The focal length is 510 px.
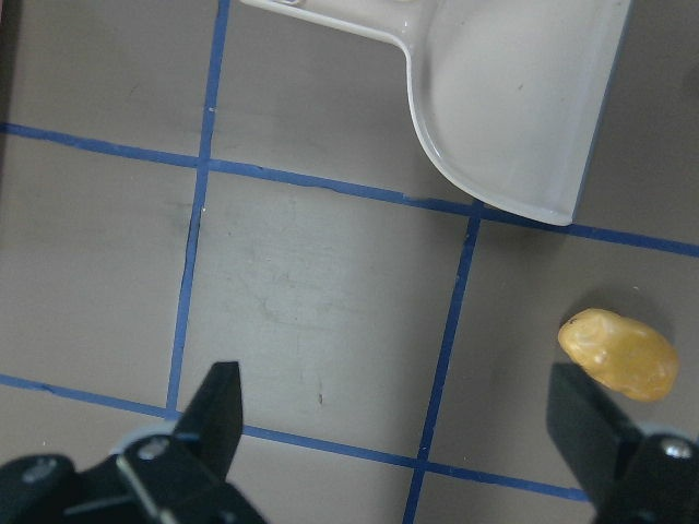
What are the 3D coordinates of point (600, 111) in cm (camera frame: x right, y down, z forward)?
(22.2, -13.4, 45.5)

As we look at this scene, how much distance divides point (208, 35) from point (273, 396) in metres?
0.355

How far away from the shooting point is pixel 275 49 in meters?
0.469

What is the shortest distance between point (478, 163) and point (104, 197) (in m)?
0.361

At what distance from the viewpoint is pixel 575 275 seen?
1.573ft

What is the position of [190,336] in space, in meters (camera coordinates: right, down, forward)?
(-0.164, 0.077, 0.507)

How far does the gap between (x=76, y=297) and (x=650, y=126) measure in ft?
1.885

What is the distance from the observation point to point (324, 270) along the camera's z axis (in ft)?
1.613

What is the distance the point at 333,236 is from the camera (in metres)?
0.487

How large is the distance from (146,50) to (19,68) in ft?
0.420

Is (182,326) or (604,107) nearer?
(604,107)

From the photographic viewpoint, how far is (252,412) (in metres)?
0.514

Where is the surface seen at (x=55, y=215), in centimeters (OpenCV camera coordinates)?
(-29.6, -4.4, 49.9)

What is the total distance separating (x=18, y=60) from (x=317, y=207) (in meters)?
0.321

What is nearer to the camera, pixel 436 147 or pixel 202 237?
pixel 436 147

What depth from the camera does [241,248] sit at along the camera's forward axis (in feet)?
1.618

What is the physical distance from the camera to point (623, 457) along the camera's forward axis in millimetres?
109

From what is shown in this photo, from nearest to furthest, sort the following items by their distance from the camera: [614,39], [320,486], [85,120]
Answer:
[614,39] → [85,120] → [320,486]

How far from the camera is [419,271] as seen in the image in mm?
487

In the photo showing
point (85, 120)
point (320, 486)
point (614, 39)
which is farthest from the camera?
point (320, 486)

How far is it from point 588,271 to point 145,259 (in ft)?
1.405

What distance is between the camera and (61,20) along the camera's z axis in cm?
47.7
